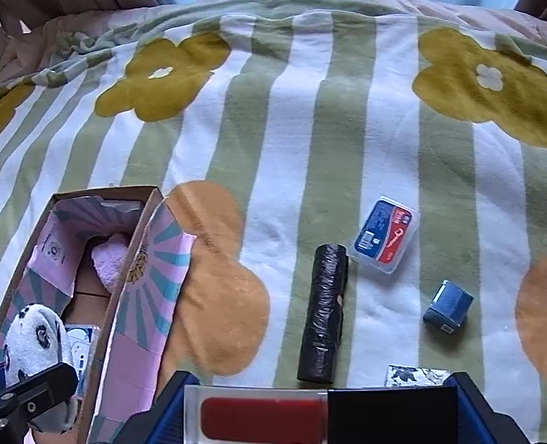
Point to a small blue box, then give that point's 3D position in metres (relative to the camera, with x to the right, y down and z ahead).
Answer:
[449,306], at (0.173, 0.080, 0.322)

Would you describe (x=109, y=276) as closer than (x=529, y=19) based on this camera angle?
Yes

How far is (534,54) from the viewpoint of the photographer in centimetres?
48.9

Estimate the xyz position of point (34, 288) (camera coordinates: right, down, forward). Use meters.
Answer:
(-0.292, 0.066, 0.368)

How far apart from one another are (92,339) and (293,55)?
1.731 ft

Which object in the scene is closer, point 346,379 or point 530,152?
point 346,379

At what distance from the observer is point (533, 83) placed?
43.4cm

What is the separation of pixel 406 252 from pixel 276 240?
150 mm

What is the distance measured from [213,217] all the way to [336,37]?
39.1 cm

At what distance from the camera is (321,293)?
0.364 meters

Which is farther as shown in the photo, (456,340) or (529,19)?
(529,19)

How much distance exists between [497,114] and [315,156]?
0.894ft

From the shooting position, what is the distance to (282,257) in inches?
16.41

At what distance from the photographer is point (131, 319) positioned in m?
0.321

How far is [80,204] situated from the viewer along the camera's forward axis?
16.32 inches

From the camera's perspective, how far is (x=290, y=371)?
1.120 ft

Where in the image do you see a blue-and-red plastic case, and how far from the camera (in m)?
[386,235], 0.375 m

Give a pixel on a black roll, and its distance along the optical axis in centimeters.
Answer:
[323,313], 35.1 centimeters

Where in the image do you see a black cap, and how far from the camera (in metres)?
(392, 421), 0.084 metres

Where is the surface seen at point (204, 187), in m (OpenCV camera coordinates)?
(-0.092, -0.047, 0.482)

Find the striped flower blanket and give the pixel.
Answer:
[436, 114]

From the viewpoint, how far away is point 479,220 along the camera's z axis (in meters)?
0.378
